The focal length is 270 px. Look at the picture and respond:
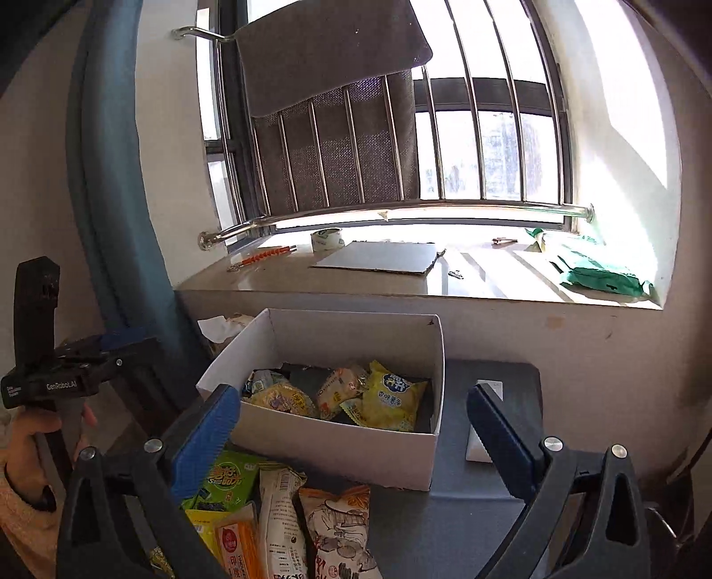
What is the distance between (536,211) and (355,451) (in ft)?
2.61

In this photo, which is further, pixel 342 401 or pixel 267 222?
pixel 267 222

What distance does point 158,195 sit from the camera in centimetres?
61.0

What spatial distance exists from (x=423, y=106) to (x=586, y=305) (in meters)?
0.69

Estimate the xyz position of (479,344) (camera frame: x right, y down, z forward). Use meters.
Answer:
(0.220, 0.062, 0.429)

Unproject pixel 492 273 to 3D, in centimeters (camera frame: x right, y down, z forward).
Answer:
(27.0, -6.6, 47.0)

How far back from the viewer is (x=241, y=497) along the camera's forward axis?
0.25 meters

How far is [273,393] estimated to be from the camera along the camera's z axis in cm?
35.8

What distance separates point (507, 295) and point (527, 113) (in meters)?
0.67

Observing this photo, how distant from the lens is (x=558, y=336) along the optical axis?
0.37 meters

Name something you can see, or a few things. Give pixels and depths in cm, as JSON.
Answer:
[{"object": "dark table", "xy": [485, 499], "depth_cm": 22.3}]

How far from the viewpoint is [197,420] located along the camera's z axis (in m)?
0.08

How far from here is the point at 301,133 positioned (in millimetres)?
782

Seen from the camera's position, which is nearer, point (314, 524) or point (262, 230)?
point (314, 524)

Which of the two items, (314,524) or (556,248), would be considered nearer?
(314,524)

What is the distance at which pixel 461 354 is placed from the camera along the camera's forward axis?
0.45m

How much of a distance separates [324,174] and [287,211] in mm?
208

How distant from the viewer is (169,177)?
25.01 inches
